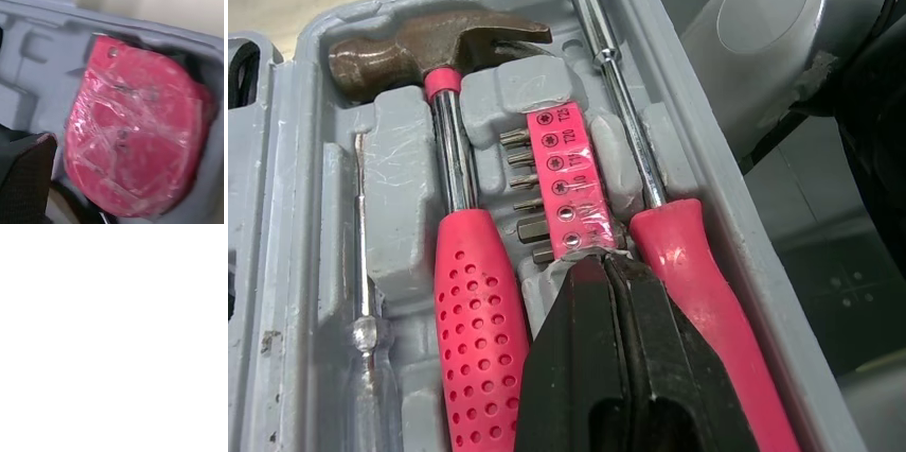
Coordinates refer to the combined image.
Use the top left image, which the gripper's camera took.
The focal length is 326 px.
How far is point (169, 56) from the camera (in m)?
0.106
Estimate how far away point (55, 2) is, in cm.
14.1
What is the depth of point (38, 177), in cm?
8.9
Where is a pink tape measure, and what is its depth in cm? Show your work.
Position in the image: (135, 136)
Edges: (109, 213), (163, 55)
Size in the image = sqrt((163 - 109)^2 + (213 - 55)^2) = 167 px
Physical size ≈ 5.6 cm
Depth = focal length * physical size / size in the image = 326 * 5.6 / 167 = 10.9 cm
